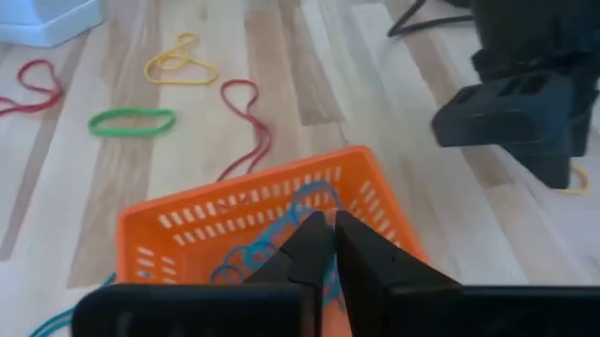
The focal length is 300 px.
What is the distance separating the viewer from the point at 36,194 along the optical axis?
0.785ft

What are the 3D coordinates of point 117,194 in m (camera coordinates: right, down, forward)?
(-0.146, 0.019, 0.240)

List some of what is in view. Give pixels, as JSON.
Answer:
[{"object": "blue band", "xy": [246, 257]}, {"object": "red mesh bin", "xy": [234, 225]}]

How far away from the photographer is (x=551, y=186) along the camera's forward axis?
20.6 cm

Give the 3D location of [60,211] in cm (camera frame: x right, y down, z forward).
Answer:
(-18.6, 3.1, 23.2)

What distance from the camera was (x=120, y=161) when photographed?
0.255 meters

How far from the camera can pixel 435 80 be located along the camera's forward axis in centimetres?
30.7

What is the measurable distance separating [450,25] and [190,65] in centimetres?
30.1

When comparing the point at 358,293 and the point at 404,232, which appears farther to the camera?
the point at 404,232

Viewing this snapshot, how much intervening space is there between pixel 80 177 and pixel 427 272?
0.913ft

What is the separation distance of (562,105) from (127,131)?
305mm

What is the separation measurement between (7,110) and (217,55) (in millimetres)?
203

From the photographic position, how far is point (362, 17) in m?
0.364

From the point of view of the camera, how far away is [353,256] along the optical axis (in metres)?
0.080

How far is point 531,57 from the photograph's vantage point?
0.555 ft

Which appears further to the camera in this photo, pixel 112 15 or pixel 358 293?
pixel 112 15

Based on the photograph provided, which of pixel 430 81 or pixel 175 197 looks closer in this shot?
pixel 175 197

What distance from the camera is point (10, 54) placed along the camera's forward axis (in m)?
0.326
